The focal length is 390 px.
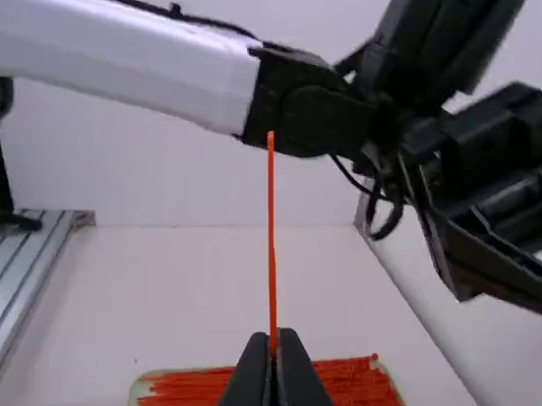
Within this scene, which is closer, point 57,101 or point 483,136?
point 483,136

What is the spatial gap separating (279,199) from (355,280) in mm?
260

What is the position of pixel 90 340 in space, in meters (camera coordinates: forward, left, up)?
(0.579, 0.274, -0.209)

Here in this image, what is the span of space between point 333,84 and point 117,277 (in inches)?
24.41

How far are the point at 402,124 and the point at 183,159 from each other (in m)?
0.660

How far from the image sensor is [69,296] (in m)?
0.654

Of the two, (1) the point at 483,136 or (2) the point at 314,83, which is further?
(2) the point at 314,83

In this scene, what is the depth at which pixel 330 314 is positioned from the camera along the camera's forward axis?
693mm

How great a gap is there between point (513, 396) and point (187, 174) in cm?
69.5

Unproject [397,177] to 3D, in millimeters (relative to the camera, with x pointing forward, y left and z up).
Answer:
(223, -74, 15)

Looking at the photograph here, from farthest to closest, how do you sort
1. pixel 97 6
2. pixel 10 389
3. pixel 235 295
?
1. pixel 235 295
2. pixel 10 389
3. pixel 97 6

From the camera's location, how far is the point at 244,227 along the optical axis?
920mm

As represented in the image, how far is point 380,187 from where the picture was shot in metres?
0.252

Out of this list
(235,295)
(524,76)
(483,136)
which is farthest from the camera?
(235,295)

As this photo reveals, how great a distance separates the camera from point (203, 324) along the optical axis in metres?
0.635

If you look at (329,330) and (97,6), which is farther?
(329,330)

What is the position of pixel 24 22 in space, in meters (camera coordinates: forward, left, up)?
(0.206, 0.132, 0.097)

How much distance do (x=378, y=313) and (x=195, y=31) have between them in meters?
0.626

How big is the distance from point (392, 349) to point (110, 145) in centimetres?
65.9

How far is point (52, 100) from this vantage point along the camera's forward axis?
0.731 metres

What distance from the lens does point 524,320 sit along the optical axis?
51.9cm

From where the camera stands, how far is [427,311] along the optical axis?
2.354ft

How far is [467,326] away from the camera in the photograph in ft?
2.026
